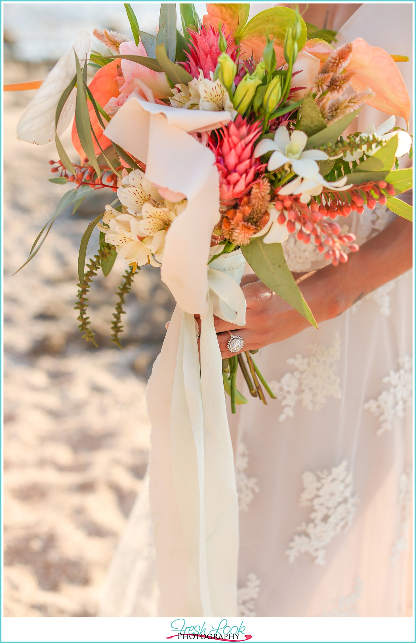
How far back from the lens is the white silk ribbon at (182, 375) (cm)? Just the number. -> 57
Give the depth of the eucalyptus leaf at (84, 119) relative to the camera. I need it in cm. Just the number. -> 46
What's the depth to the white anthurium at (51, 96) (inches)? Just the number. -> 18
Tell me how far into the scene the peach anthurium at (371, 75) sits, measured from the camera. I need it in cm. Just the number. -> 47
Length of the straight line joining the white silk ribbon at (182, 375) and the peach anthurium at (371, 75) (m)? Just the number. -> 0.35
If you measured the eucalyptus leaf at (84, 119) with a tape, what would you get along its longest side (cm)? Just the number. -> 11
